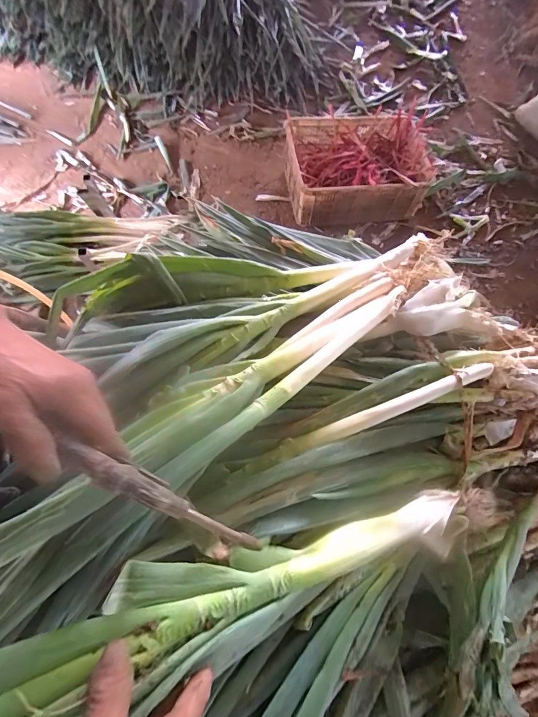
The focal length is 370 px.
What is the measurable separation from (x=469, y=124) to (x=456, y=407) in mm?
1943

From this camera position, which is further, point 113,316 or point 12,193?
point 12,193

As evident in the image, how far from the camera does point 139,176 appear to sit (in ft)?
5.57

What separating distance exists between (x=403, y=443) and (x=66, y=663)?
1.440 feet

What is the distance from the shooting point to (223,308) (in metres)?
0.58

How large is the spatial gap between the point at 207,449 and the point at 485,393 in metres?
0.45

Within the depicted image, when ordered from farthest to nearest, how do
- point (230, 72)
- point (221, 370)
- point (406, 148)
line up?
point (230, 72) → point (406, 148) → point (221, 370)

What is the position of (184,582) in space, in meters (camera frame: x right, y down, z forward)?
(-0.070, 0.196, 0.339)

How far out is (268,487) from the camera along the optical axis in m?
0.49

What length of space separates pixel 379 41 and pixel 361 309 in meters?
2.37

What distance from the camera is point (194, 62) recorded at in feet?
5.70

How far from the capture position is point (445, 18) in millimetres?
1966

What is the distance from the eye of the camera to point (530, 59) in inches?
74.95

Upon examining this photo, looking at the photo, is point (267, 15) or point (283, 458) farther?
point (267, 15)

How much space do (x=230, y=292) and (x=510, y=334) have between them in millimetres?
533

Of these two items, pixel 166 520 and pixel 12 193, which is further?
pixel 12 193

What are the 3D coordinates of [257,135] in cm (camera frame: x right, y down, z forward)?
(-3.9, -109.4, 181.2)

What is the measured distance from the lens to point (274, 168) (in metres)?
1.74

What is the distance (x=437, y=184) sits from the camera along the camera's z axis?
1.68 metres

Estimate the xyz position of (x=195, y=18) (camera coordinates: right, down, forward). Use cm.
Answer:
(-29.7, -146.2, 160.9)

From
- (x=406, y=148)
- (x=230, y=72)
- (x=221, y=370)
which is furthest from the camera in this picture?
(x=230, y=72)

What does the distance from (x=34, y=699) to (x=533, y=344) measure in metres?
0.81

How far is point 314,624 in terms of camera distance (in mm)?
456
